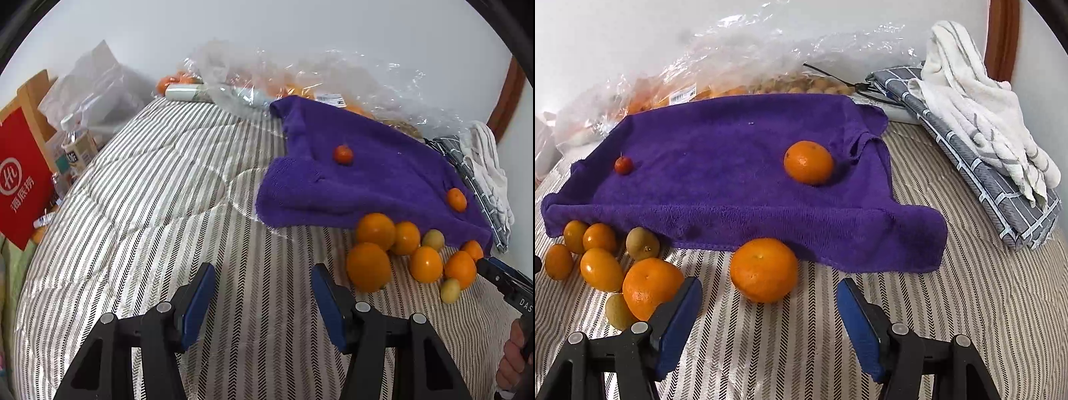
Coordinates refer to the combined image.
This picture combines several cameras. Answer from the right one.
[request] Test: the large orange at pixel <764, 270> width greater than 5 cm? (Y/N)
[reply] N.
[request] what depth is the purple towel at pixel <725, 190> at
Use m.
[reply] 0.207 m.
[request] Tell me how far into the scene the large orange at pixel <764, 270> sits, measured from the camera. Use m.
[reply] 0.127 m.
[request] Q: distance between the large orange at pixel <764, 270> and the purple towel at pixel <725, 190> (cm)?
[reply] 10.3 cm.
